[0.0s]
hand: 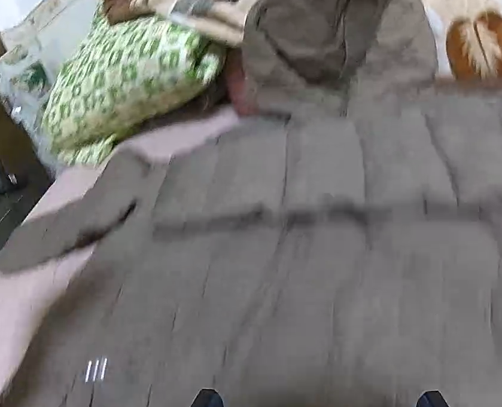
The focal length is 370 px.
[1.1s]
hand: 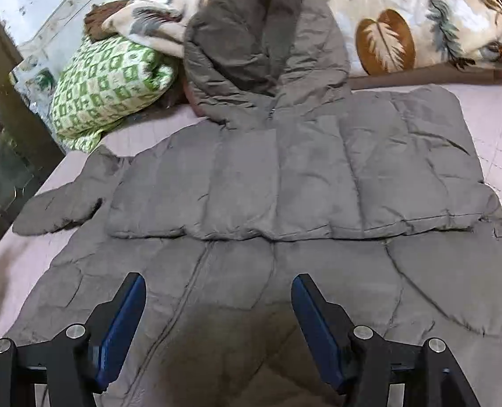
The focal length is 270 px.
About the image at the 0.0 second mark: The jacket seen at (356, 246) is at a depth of 25.2 cm.
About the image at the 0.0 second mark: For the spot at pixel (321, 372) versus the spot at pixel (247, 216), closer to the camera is the spot at pixel (321, 372).
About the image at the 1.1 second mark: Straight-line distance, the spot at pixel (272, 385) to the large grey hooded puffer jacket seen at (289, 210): 13.7 cm.
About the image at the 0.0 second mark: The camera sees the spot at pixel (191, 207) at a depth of 35.1 cm.
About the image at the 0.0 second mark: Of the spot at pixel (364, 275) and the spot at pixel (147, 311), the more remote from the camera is the spot at pixel (147, 311).
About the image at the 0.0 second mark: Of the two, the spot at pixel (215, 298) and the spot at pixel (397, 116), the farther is the spot at pixel (397, 116).
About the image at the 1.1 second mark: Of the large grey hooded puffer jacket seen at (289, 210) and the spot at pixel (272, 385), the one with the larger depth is the large grey hooded puffer jacket seen at (289, 210).
